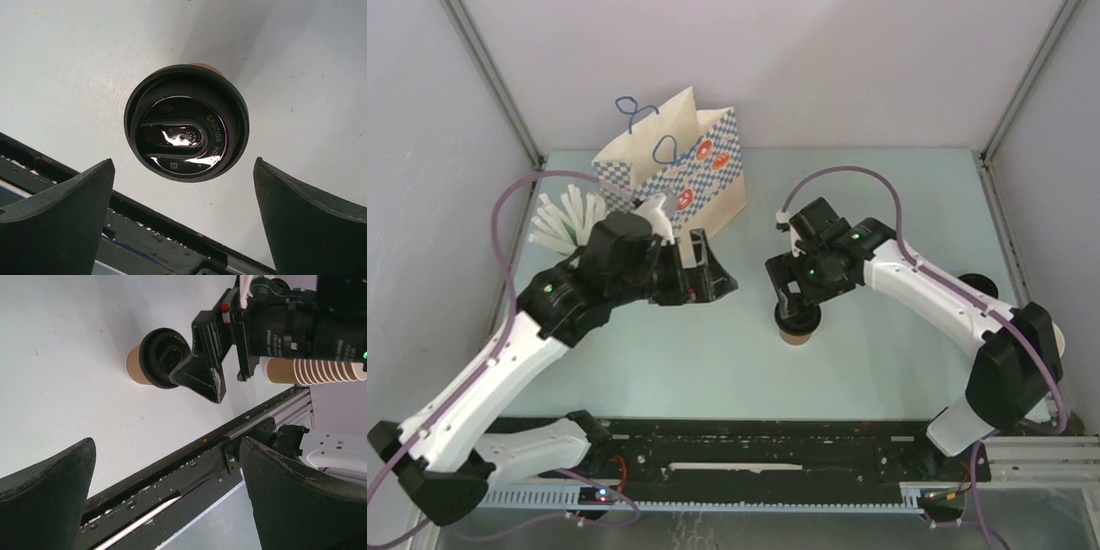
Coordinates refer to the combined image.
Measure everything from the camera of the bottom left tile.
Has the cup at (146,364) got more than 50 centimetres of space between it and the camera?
Nope
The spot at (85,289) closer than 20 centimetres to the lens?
Nope
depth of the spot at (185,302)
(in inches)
19.5
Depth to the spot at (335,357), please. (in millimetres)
222
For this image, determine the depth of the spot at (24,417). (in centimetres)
33.1
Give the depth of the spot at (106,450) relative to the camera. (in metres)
0.404
